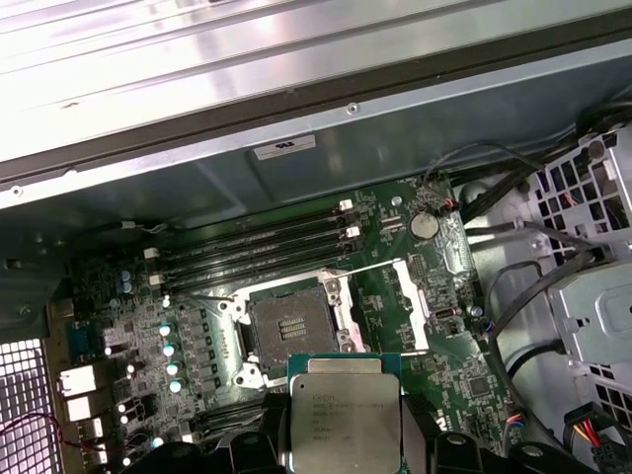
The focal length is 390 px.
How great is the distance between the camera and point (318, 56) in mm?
344

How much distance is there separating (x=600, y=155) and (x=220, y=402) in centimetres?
29.6

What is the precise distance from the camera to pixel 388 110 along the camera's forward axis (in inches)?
6.04

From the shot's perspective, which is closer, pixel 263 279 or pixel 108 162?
pixel 108 162

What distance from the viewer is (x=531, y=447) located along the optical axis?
10.3 centimetres

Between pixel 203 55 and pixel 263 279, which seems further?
pixel 203 55

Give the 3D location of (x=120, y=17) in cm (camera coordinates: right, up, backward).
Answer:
(-17.7, 20.6, -35.4)

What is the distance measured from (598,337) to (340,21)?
31.2cm

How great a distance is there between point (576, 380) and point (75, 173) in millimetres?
348

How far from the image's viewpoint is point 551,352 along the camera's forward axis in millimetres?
292

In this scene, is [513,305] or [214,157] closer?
[214,157]

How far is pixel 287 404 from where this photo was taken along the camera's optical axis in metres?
0.15

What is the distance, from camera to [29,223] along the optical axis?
0.707ft

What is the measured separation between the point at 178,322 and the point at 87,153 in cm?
17.0

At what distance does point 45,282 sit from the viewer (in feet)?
0.80

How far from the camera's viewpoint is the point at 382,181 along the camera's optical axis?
0.30m

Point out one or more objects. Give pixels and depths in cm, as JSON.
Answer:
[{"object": "case wall", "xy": [296, 189], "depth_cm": 26.8}, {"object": "cpu cover", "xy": [420, 301], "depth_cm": 29.0}]

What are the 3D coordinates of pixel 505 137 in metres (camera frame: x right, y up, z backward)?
(0.126, 0.070, -0.258)
